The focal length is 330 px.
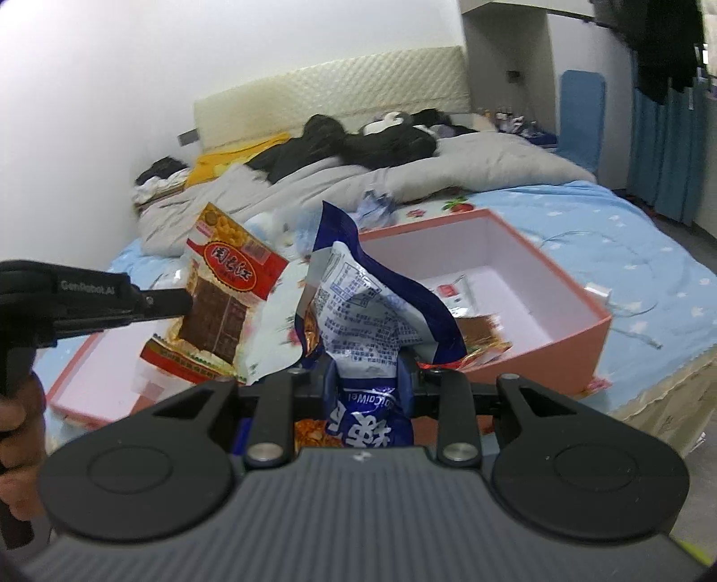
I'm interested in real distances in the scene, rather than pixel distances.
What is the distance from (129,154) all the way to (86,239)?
0.73 metres

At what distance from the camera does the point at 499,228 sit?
1.689 ft

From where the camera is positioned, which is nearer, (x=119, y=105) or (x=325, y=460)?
(x=325, y=460)

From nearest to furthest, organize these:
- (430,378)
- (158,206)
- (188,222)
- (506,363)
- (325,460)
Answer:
(325,460) → (430,378) → (506,363) → (188,222) → (158,206)

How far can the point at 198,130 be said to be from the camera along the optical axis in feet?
6.26

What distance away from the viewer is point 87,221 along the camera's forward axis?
4.371ft

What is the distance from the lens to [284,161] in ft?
3.79

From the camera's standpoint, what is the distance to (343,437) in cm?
12.4

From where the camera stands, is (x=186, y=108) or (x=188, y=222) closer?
(x=188, y=222)

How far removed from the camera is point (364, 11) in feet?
5.32

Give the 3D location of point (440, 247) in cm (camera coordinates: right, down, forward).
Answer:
(13.6, -5.3, 57.5)

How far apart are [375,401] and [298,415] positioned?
45 millimetres

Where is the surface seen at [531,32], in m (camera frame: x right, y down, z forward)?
(1.021, -1.496, 1.419)

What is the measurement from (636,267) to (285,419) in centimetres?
69.2

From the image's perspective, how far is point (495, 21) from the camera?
1.56m

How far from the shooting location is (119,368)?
51.7 cm

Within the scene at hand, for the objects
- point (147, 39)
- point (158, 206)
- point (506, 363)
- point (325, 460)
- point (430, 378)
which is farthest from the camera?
point (147, 39)

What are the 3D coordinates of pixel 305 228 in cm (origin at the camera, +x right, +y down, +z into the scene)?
(-14.2, -11.8, 79.5)

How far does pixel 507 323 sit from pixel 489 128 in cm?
144.0

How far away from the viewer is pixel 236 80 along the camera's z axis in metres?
1.81

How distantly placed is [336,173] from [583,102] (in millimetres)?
1418

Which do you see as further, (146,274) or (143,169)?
(143,169)

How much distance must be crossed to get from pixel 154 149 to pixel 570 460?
8.855 ft
